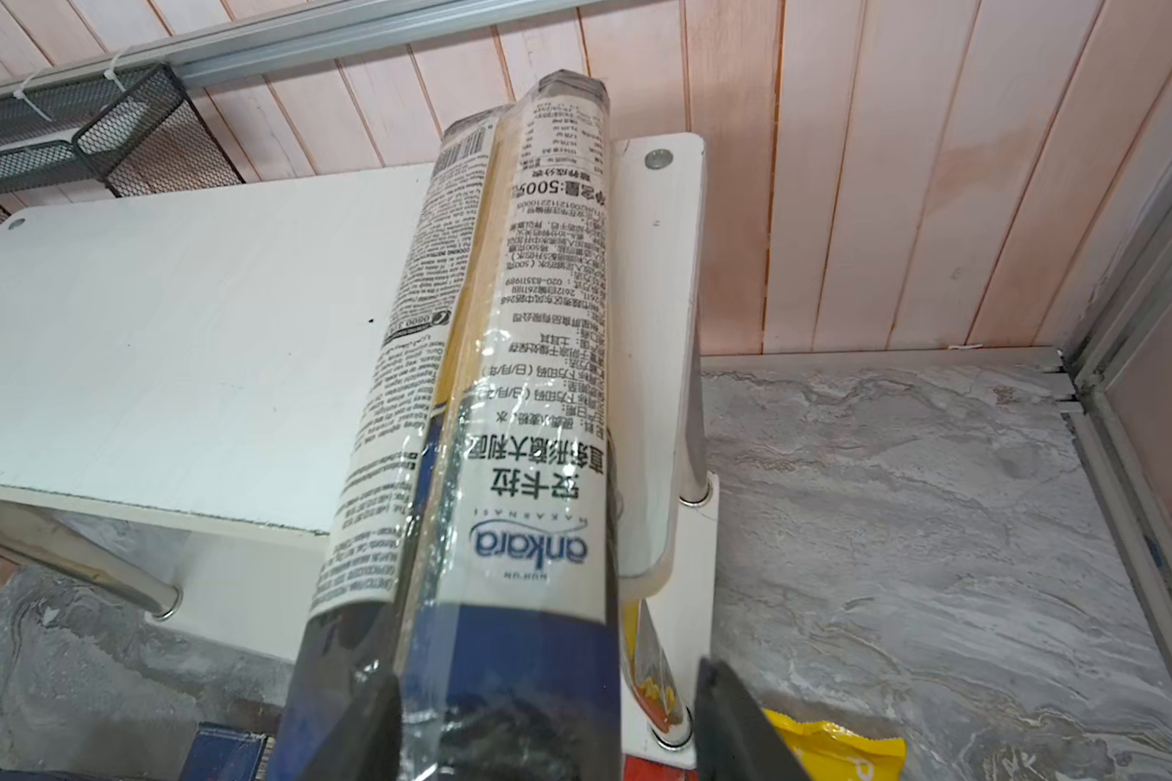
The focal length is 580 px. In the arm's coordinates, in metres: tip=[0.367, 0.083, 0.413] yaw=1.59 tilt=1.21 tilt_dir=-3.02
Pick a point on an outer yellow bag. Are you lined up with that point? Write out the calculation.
Outer yellow bag: pixel (850, 765)
Where the gripper would land if it went straight down: (572, 742)
Gap right in the image ≈ 0.112 m
Gap up in the image ≈ 0.041 m (as if seen from straight overhead; perspective puts the point's pixel below the landing spot)
Image right, in the arm's axes = (cos(yaw), sin(yaw)) = (cos(1.59), sin(1.59)) = (-0.019, 1.000)
Image up, in the arm's axes = (-sin(yaw), cos(yaw)) = (-1.000, -0.019)
Move = gap right × image right + gap up × image up = 0.112 × (-0.019, 1.000) + 0.041 × (-1.000, -0.019) = (-0.043, 0.111) m
Target = tip + move = (0.367, 0.083) + (-0.043, 0.111) = (0.324, 0.194) m
Length of the move = √((-0.043)² + 0.111²) = 0.119 m
Lined up (within 0.02 m)? 0.119 ≥ 0.02, so no
